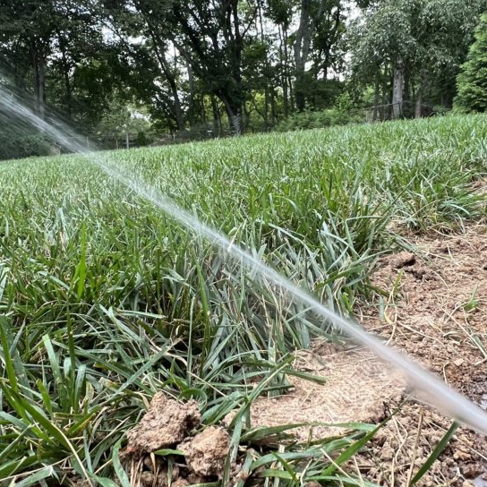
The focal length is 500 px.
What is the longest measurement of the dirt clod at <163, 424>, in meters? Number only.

0.045

